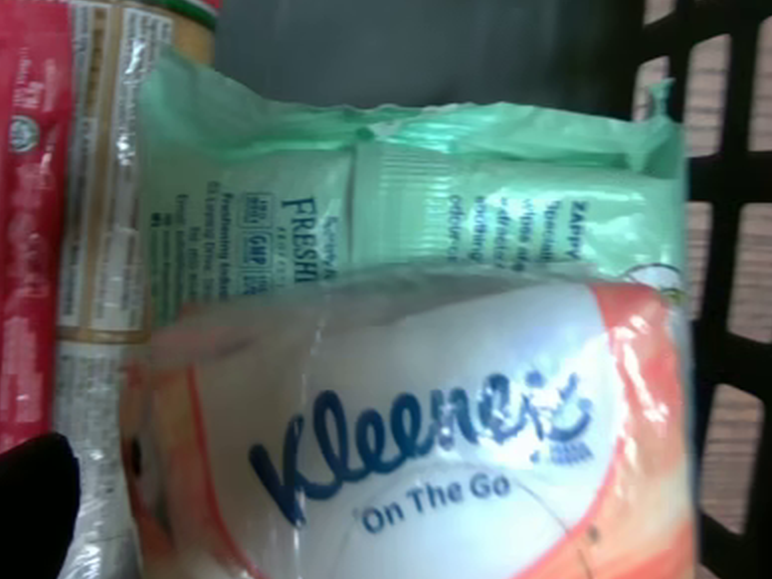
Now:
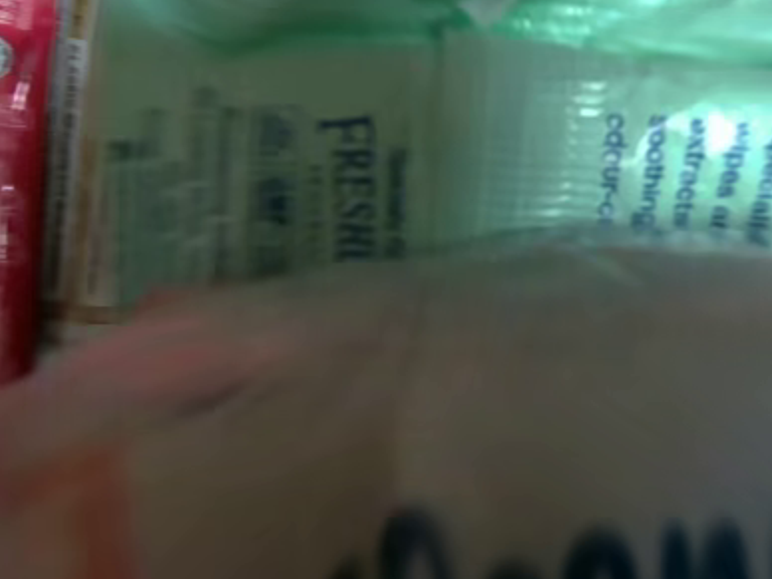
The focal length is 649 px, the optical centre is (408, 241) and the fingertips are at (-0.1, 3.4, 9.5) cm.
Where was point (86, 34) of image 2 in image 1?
[96, 113]
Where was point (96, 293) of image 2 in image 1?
[103, 318]
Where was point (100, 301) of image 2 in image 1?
[104, 325]
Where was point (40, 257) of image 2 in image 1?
[57, 291]
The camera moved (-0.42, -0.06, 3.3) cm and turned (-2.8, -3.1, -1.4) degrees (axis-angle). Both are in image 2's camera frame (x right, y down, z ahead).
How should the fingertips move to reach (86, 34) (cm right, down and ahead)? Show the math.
Match in image 1: (96, 113)
Lens distortion: small
Corrected for the turn = (96, 113) rotated by (2.8, 3.1, 1.4) degrees = (139, 76)
Shift in x = 139 - 86 = 53 px
Pixels from centre = 139 - 408 = -269 px
Depth = (focal length · move right - pixels from centre · move ahead) / shift = (649 · (-0.42) - (-269) · 3.3) / 53 = (-272.58 - (-887.7)) / 53 = 615.12 / 53 = 11.6 cm
Right of the camera = (x - centre x) · depth / focal length = (86 - 408) · 11.6 / 649 = -5.8 cm
Down from the camera = (y - centre y) · depth / focal length = (34 - 241) · 11.6 / 649 = -3.7 cm
Offset = (right, down, depth) - fingertips = (-5.8, -3.7, 11.6) - (-0.1, 3.4, 9.5) = (-5.7, -7.1, 2.1) cm
Between the fingers? no
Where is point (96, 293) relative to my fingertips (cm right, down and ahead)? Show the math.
Match in image 1: (103, 318)
Lens distortion: small
Corrected for the turn = (103, 318) rotated by (2.8, 3.1, 1.4) degrees = (145, 278)
Shift in x = 145 - 96 = 49 px
Pixels from centre = 145 - 408 = -263 px
Depth = (focal length · move right - pixels from centre · move ahead) / shift = (649 · (-0.42) - (-263) · 3.3) / 49 = (-272.58 - (-867.9)) / 49 = 595.32 / 49 = 12.1 cm
Right of the camera = (x - centre x) · depth / focal length = (96 - 408) · 12.1 / 649 = -5.8 cm
Down from the camera = (y - centre y) · depth / focal length = (293 - 241) · 12.1 / 649 = 1.0 cm
Offset = (right, down, depth) - fingertips = (-5.8, 1.0, 12.1) - (-0.1, 3.4, 9.5) = (-5.7, -2.4, 2.6) cm
Between the fingers? no
